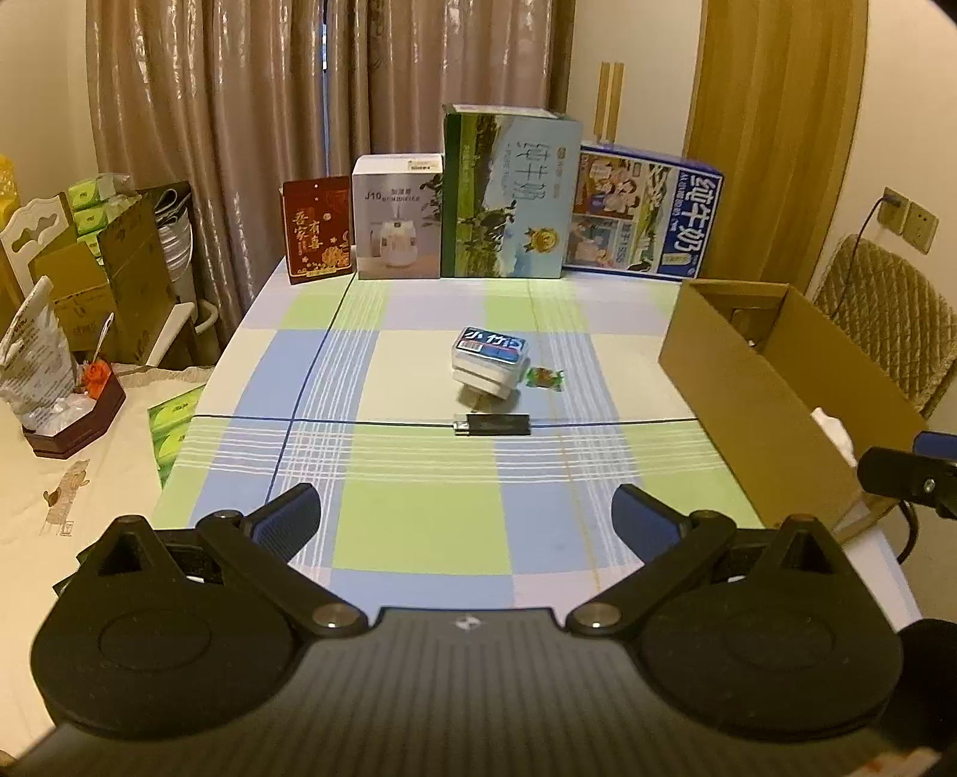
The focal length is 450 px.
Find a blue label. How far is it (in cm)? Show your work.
Location: (483, 343)
Edge pixels: (460, 338), (523, 353)
Apparent span = sqrt((523 - 460)^2 + (353 - 338)^2) = 65 px
Physical span ≈ 7.7 cm
Depth = focal length * physical span / apparent span = 450 * 7.7 / 65 = 53.3 cm
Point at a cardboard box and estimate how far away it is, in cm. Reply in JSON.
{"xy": [749, 354], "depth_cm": 38.0}
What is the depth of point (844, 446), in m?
0.348
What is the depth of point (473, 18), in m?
1.096
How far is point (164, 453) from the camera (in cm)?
59.8
